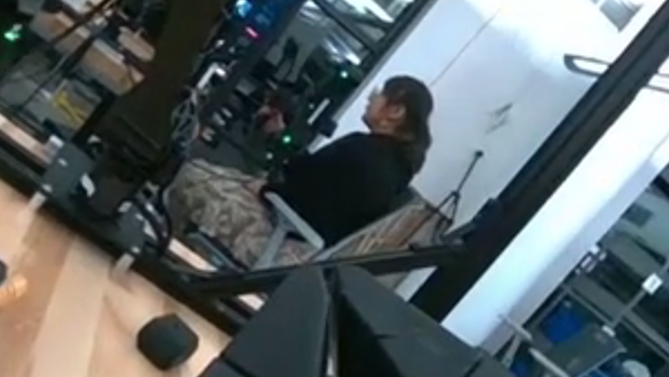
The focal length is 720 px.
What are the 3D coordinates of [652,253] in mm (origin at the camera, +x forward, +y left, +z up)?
(3946, -1650, -337)

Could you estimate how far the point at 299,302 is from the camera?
9.1 cm

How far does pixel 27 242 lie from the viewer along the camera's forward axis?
1.973 ft

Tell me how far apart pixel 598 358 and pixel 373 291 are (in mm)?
3817

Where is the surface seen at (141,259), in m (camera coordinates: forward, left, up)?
(0.718, 0.196, -0.072)

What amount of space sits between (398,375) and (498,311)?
3.71m

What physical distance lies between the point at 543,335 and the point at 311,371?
3838mm

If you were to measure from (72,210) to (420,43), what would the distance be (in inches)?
128.24

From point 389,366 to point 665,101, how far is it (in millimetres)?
3896

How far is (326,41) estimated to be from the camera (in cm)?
370.9

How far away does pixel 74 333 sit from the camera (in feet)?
1.75

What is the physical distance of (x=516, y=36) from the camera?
12.528ft

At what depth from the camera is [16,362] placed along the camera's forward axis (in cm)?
44.8

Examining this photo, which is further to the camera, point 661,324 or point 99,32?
point 661,324

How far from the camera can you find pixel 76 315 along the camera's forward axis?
0.56 meters

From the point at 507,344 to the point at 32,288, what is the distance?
340.2 centimetres

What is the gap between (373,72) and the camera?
3.74m

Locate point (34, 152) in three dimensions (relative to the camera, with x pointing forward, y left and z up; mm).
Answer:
(737, 317, 38)

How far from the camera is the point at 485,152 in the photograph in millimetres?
3846

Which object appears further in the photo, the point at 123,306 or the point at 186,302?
the point at 186,302

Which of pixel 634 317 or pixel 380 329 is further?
pixel 634 317

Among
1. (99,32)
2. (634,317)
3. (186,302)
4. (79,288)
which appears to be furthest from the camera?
(634,317)

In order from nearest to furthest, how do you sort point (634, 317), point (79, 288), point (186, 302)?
point (79, 288) < point (186, 302) < point (634, 317)
